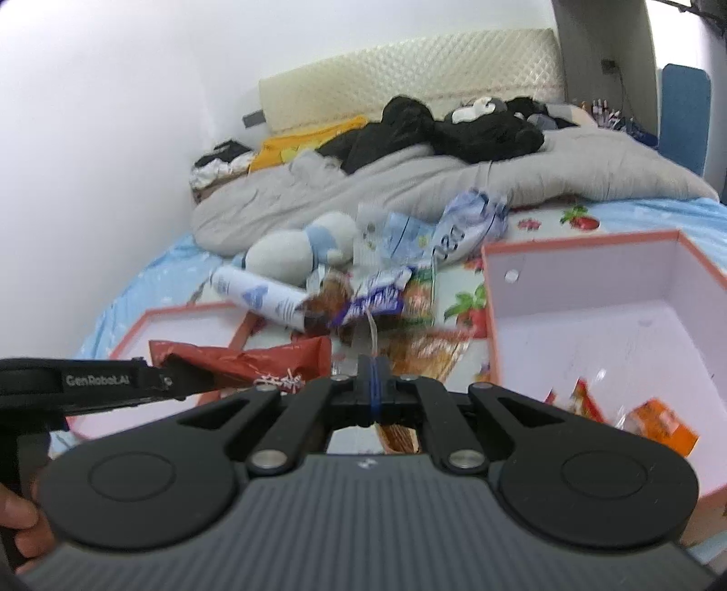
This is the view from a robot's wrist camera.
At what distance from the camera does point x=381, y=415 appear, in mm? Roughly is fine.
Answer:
91 mm
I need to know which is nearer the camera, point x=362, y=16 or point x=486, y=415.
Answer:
point x=486, y=415
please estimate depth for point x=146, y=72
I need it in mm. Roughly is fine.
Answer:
1340 mm
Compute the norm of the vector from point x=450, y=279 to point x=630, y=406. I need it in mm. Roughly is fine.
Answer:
347 mm
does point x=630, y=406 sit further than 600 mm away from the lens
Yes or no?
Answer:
no
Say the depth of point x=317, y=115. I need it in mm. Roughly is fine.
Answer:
1805 mm
